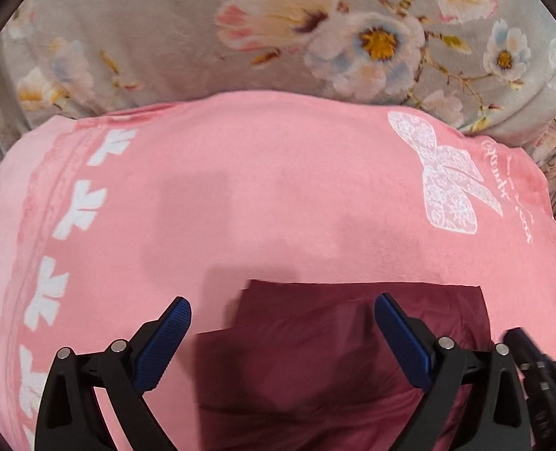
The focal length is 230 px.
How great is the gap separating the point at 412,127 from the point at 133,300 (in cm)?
52.8

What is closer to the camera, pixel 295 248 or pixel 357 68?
pixel 295 248

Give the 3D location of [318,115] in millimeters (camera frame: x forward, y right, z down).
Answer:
(349, 68, -184)

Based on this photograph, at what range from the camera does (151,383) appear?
0.063m

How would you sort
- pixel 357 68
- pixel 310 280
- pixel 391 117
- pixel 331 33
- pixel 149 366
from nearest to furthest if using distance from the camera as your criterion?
pixel 149 366 < pixel 310 280 < pixel 331 33 < pixel 357 68 < pixel 391 117

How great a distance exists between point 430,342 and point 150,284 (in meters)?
0.251

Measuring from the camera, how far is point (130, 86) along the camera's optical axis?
31.6cm

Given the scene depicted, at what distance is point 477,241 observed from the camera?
9.38 inches

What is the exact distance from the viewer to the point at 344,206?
0.265 metres

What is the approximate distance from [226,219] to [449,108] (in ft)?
1.689

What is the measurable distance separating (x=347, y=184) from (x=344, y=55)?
0.782 feet

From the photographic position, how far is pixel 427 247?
0.776 feet

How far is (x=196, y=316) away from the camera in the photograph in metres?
0.202

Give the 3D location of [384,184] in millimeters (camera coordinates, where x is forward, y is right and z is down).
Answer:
(281, 141, -55)

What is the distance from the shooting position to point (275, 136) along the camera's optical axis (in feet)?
1.039

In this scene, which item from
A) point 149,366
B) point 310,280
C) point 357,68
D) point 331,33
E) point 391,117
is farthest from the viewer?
point 391,117

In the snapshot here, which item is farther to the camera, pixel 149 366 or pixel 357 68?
pixel 357 68

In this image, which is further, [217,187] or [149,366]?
[217,187]

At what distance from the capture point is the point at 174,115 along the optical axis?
369mm

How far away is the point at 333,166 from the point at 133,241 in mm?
277

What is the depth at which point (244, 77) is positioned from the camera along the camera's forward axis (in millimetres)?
346

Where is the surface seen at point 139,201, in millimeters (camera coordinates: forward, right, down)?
(279, -194, -34)

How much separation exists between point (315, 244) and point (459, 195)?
0.834 ft
